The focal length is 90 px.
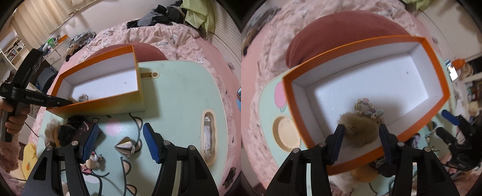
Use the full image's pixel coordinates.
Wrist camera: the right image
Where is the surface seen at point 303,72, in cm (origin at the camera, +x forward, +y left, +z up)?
(10.1, 7.6, 4.2)

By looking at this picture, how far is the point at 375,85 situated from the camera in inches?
6.28

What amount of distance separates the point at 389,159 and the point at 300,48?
25.7 cm

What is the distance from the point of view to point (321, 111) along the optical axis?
0.475 ft

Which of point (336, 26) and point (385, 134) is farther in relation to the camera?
point (336, 26)

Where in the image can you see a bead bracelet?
(368,108)

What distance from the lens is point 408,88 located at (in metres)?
0.171

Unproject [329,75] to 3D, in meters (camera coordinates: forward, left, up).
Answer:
(0.145, 0.054, 0.049)

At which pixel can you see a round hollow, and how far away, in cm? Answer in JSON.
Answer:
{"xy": [286, 132], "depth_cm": 13.3}

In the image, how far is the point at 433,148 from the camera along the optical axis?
0.188m

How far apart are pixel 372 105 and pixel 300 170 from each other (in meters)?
0.139

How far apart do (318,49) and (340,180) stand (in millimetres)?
279

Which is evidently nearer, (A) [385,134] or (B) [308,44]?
(A) [385,134]

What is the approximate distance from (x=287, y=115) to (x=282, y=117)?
14mm

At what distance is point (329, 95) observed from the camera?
147mm

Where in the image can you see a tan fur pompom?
[360, 129]

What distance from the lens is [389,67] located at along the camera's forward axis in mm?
165

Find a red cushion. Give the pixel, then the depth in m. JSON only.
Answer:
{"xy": [339, 34], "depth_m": 0.156}

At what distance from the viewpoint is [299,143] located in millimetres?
136

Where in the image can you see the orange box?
(290, 96)

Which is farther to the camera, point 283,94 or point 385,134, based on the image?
point 283,94

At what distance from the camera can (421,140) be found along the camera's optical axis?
7.09 inches
